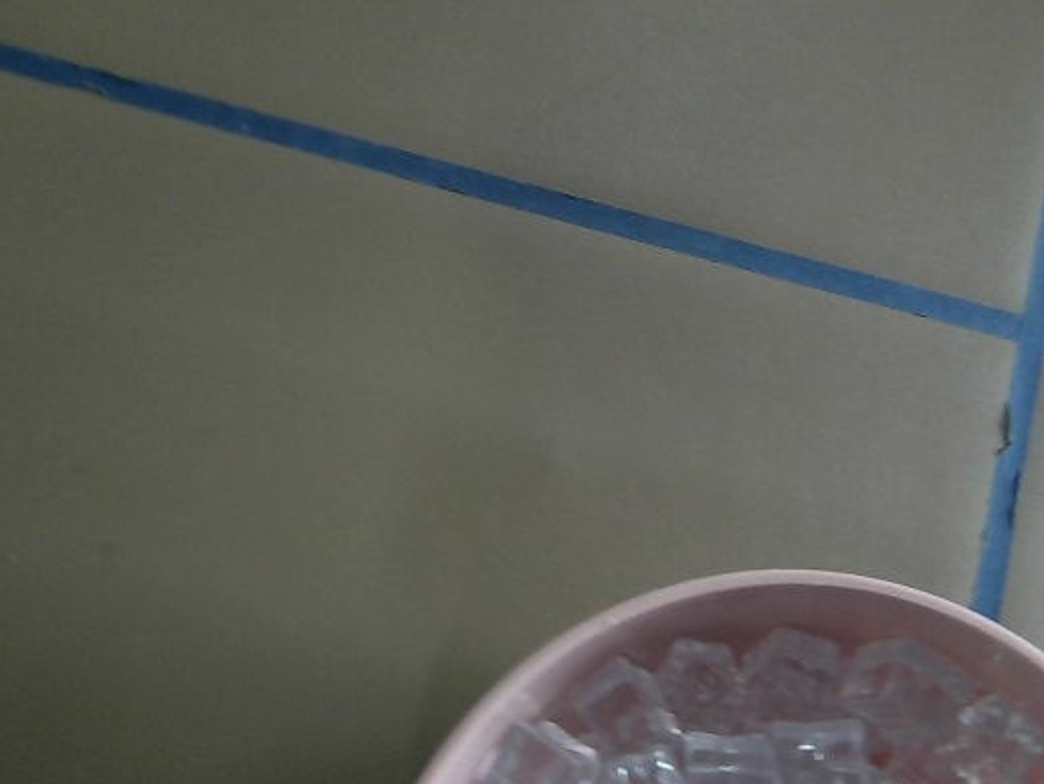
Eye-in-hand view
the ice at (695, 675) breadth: 2.3 cm
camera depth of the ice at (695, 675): 27.0 cm
